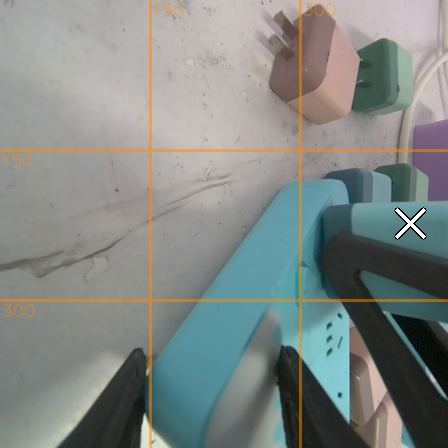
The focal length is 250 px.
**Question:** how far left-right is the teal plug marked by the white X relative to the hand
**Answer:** right: 7.3 cm

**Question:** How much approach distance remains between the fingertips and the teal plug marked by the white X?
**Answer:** about 2.1 cm

